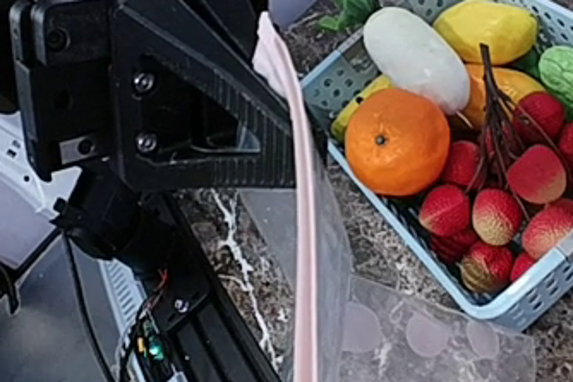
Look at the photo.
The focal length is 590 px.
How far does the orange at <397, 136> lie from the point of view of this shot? The depth of the orange at <397, 136> is 378 mm.
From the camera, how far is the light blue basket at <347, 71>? The image puts the light blue basket at <347, 71> at a depth of 538 mm.
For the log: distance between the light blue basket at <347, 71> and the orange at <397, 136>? A straight line from the light blue basket at <347, 71> to the orange at <397, 136> would be 172 mm long.
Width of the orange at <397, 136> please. Side to side, the width of the orange at <397, 136> is about 68 mm.
